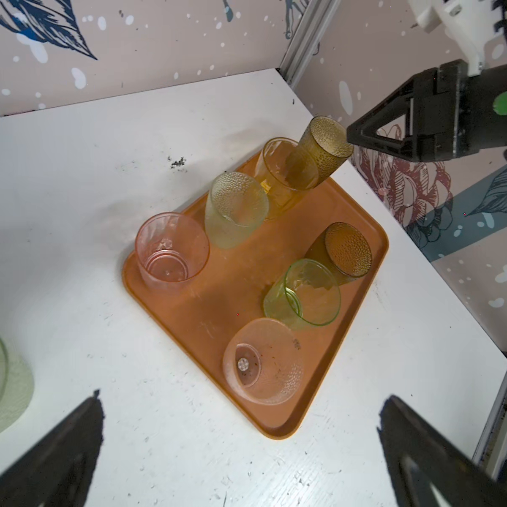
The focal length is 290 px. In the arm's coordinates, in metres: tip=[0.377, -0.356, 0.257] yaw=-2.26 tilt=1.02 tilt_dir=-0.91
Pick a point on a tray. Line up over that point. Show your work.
Tray: pixel (222, 285)
Spot straight below the gripper: (159, 418)
Gap right in the picture ≈ 0.061 m
Gap up in the picture ≈ 0.141 m
Picture right, in the arm's axes = (cos(yaw), sin(yaw)) = (cos(-2.26), sin(-2.26)) = (-0.636, -0.772)
Picture up, in the arm's axes = (-sin(yaw), cos(yaw)) = (0.772, -0.636)
Move = gap right × picture right + gap up × picture up = 0.061 × (-0.636, -0.772) + 0.141 × (0.772, -0.636) = (0.070, -0.137) m
Target = tip + move = (0.377, -0.356) + (0.070, -0.137) = (0.447, -0.493) m
Length of the move = √(0.070² + (-0.137)²) = 0.154 m
Lined up before the move (within 0.02 m)? 0.154 ≥ 0.02, so no
